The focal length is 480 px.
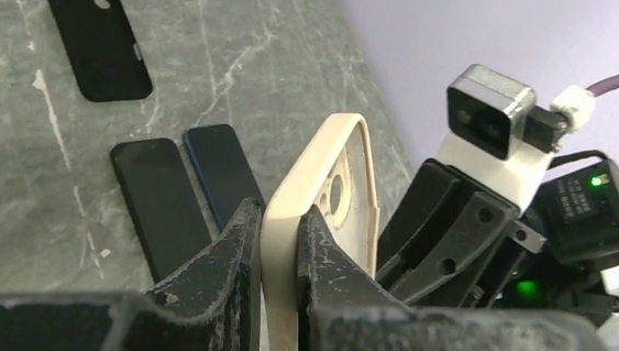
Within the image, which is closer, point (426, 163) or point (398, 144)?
point (426, 163)

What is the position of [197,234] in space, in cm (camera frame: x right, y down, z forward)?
(-10.9, 5.7, 46.3)

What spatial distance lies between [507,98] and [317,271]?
19.0 centimetres

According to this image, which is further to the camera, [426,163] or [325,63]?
[325,63]

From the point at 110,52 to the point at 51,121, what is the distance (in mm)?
106

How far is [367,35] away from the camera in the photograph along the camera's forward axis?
3.106ft

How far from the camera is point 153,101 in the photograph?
1.627ft

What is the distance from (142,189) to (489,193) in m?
0.31

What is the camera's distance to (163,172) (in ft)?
1.51

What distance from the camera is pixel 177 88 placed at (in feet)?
1.73

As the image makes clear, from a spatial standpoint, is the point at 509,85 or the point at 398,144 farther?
the point at 398,144

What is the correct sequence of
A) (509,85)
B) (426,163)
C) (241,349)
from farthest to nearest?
(426,163) > (509,85) > (241,349)

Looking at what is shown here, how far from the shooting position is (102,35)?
1.561 ft

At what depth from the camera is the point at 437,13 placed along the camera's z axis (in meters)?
0.85

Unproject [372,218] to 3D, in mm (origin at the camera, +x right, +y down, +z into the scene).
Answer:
(31, 21, 237)

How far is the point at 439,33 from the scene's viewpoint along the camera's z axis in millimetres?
857

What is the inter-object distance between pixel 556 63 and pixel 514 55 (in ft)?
0.22

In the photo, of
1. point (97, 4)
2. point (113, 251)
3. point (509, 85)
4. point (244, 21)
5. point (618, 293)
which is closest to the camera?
point (509, 85)

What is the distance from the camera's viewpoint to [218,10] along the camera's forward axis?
2.085ft

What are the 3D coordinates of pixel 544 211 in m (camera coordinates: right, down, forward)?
(0.146, 0.022, 0.295)

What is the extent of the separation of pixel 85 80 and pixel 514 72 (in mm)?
659

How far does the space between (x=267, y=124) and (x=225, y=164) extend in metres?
0.11

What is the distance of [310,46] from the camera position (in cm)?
77.2
